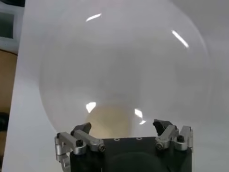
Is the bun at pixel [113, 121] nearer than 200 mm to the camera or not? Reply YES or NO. NO.
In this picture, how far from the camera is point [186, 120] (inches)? Relative to the camera, point [186, 120] sits at a depth of 12.0 in.
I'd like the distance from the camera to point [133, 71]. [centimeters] From the viewpoint of this photo, point [133, 71] is 30.2 cm away.
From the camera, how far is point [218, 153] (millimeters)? The camera sees point [218, 153] at a depth of 312 mm.
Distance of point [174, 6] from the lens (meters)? From the viewpoint of this photo, point [174, 6] is 0.284 m away.
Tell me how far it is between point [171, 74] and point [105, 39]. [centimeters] Straight-line distance, point [171, 74] to point [105, 39]: 14.7 cm.
